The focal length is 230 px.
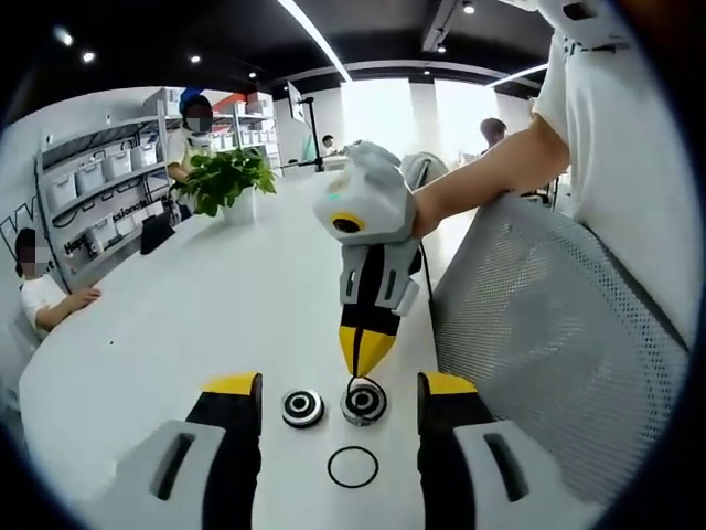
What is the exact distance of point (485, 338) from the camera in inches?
8.37

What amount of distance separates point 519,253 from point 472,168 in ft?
0.383

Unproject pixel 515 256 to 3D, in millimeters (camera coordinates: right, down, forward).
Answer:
(179, -13, 203)

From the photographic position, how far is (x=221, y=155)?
0.681 meters

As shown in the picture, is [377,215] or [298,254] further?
[298,254]

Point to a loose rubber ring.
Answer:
(351,467)

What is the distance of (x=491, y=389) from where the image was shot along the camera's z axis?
0.575 feet

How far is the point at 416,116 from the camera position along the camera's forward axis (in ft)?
14.726

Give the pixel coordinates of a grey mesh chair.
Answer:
(552, 332)

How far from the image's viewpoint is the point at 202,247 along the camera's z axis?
0.648 m

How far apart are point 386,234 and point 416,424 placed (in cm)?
18.3

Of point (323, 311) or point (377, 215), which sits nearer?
point (377, 215)

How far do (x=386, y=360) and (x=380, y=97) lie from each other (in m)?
5.900

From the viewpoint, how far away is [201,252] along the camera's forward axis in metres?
0.612

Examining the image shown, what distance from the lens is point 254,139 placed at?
3.557 metres

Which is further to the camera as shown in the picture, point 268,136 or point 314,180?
point 268,136

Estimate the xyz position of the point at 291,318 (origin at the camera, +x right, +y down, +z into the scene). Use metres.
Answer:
(-0.085, 0.075, 0.336)

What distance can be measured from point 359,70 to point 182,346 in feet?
18.979

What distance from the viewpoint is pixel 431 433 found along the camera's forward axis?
0.060 m
